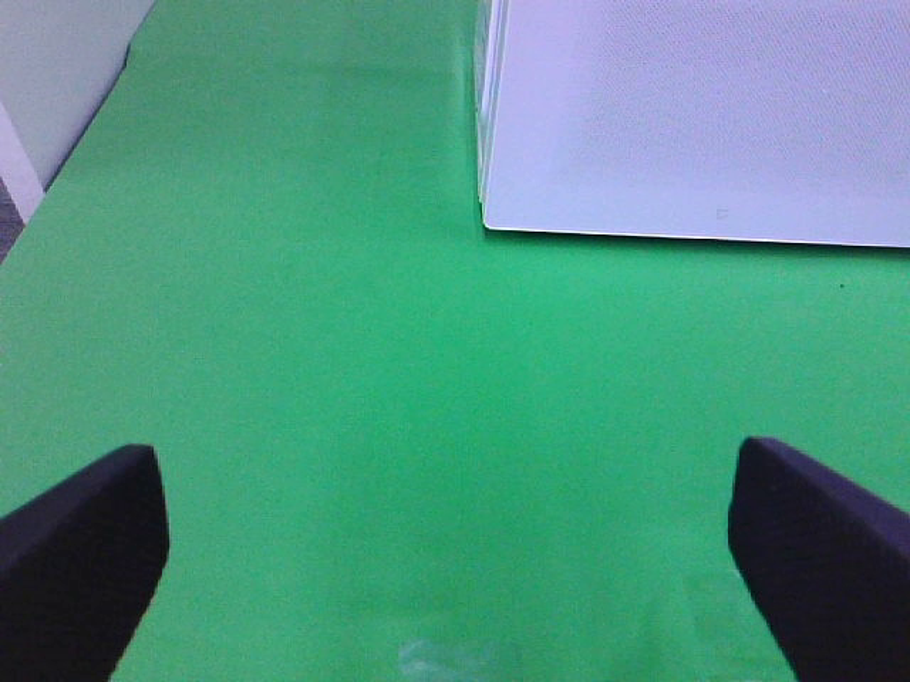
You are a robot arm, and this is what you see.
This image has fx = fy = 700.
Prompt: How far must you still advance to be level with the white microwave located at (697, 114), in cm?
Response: 36.8 centimetres more.

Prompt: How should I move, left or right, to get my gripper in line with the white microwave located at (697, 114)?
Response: My answer: right.

